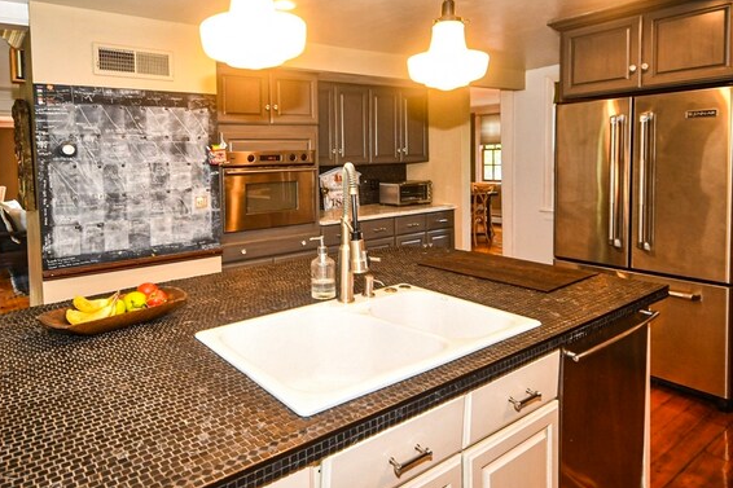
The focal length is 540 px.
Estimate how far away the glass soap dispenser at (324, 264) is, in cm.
181.1
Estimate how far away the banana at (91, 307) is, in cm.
152.9
